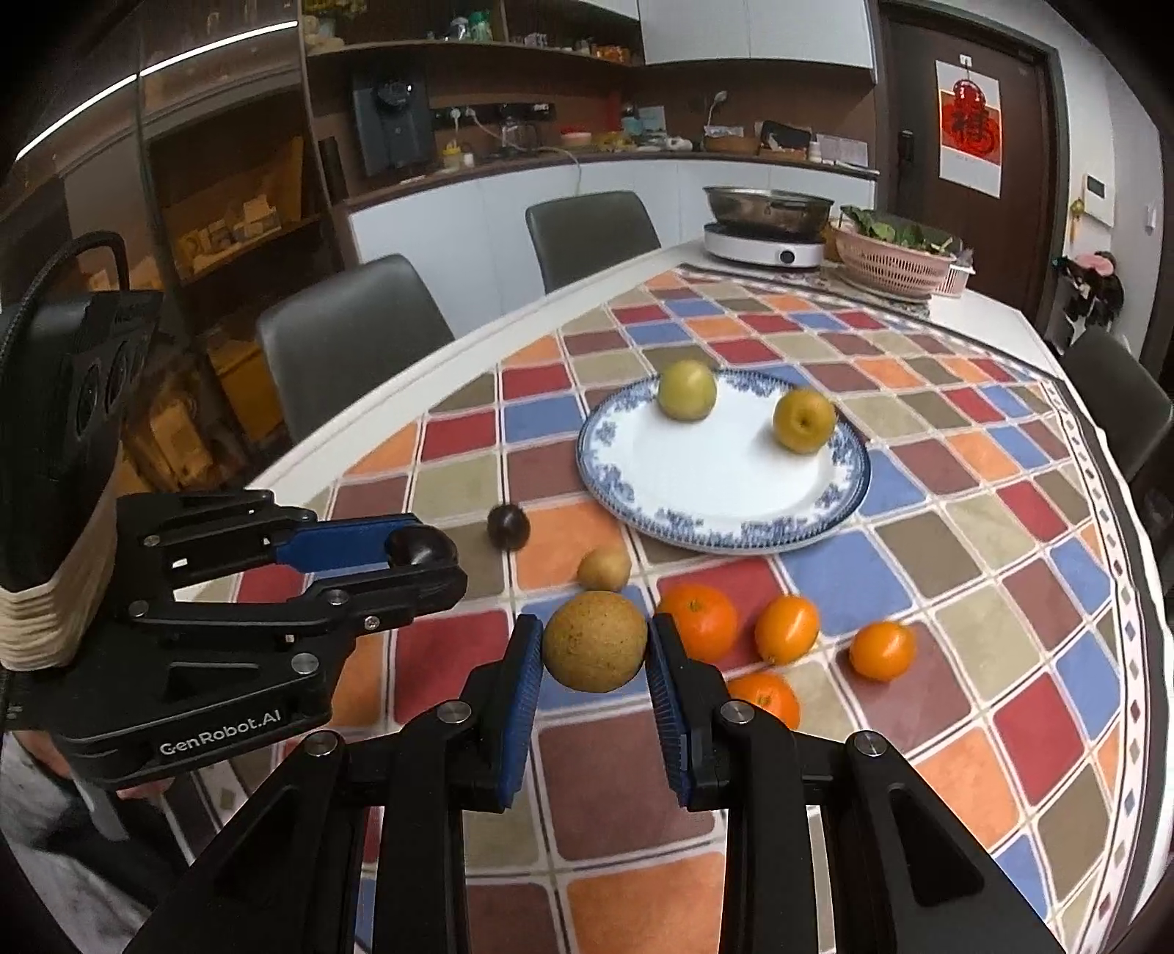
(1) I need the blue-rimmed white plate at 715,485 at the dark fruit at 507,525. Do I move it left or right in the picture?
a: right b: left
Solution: b
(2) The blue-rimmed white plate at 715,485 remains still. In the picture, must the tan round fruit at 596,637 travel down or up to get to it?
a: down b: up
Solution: b
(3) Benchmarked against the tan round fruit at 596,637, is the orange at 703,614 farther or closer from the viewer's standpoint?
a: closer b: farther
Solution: b
